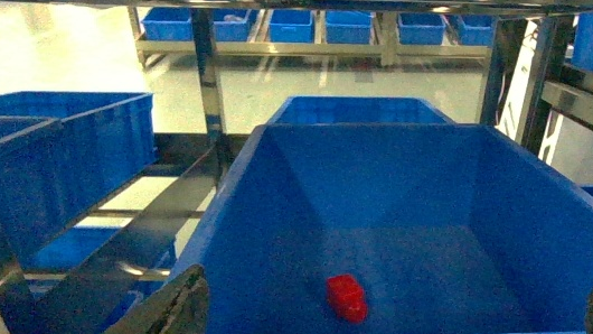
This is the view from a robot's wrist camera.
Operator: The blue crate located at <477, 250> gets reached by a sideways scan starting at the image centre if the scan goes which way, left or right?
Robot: right
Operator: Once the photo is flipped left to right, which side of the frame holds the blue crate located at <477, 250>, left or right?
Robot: left
